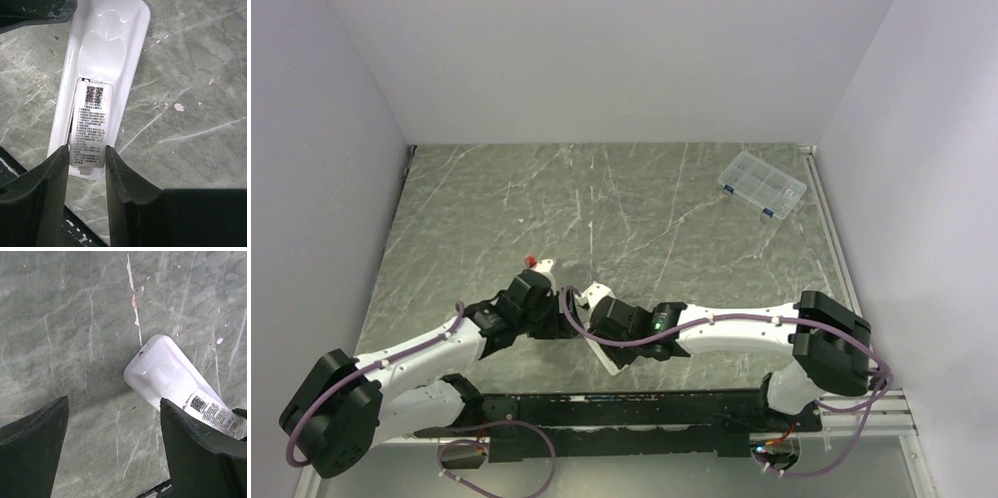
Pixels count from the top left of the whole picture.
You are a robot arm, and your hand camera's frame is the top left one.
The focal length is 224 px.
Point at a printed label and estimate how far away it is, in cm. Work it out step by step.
Position in the image: (91, 123)
Edges: (84, 169), (94, 81)
Apparent size = √((94 - 84)² + (169 - 81)²) = 89 px
Actual size ≈ 5.8 cm
Distance = focal length · actual size / apparent size = 224 · 5.8 / 89 = 14.6 cm
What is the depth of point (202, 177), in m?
0.19
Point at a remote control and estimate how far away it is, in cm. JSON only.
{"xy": [104, 56], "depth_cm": 14.5}
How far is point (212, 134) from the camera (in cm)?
17.6
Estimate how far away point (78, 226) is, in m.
0.21
